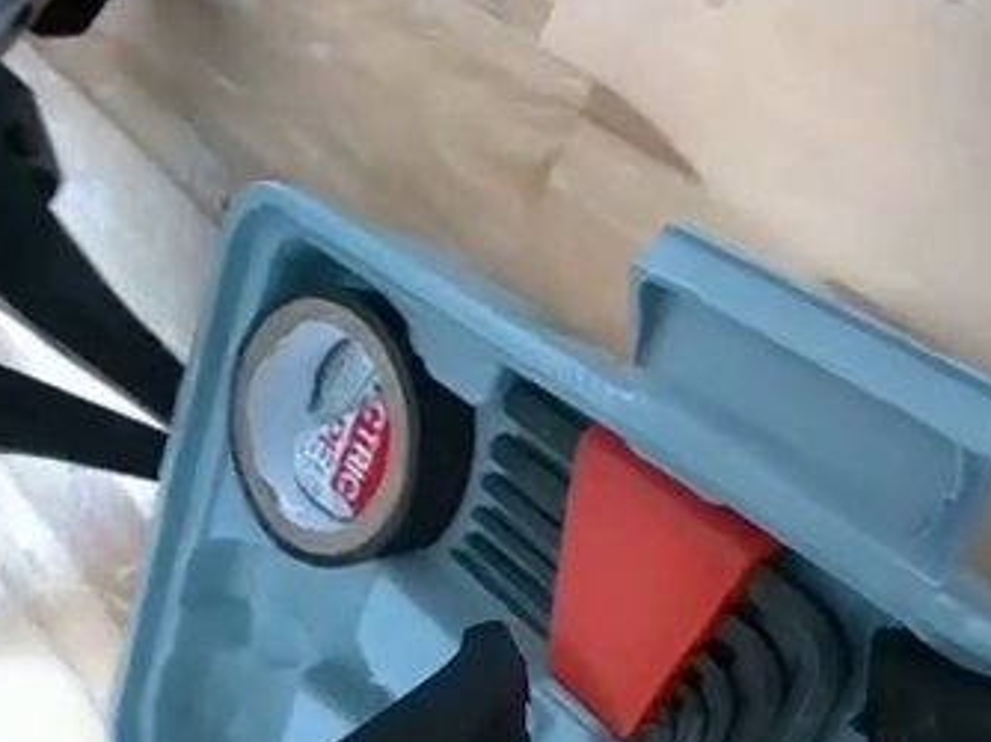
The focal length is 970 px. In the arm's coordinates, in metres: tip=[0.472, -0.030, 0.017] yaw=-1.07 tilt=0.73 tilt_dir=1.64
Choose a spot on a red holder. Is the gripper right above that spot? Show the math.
Red holder: at (675, 645)
Going straight down, the gripper lands at: (715, 678)
Error right in the picture ≈ -0.003 m
Error up in the picture ≈ 0.004 m
Picture right, in the arm's axes = (cos(yaw), sin(yaw)) = (cos(-1.07), sin(-1.07)) = (0.480, -0.877)
Picture up, in the arm's axes = (-sin(yaw), cos(yaw)) = (0.877, 0.480)
Move = error right × picture right + error up × picture up = -0.003 × (0.480, -0.877) + 0.004 × (0.877, 0.480) = (0.002, 0.005) m
Goal = tip + move = (0.472, -0.030) + (0.002, 0.005) = (0.474, -0.025) m
Distance to move = √(0.002² + 0.005²) = 0.005 m
Lined up (within 0.02 m)? 0.005 < 0.02, so yes
